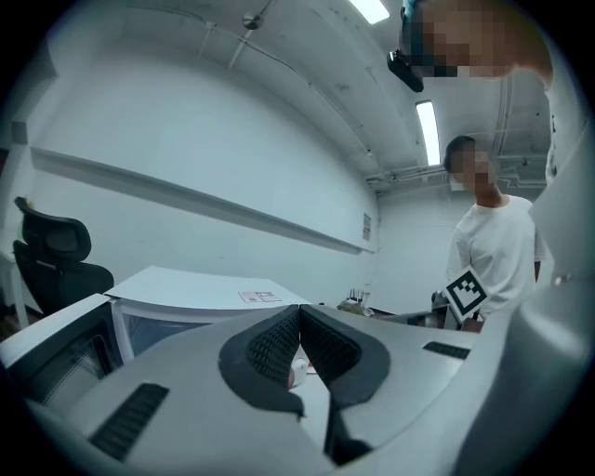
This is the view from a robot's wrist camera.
- deeper object, pixel column 302, row 198 vs pixel column 382, row 209: pixel column 382, row 209
- depth at pixel column 380, row 267 (feet): 10
- camera depth of pixel column 383, row 312 (feet): 8
- pixel column 292, row 299 depth (from camera) (feet): 1
- nearer to lens (pixel column 295, row 278 / pixel column 351, row 278): pixel column 295, row 278
- pixel column 351, row 278–pixel column 383, row 312 distance (feet): 4
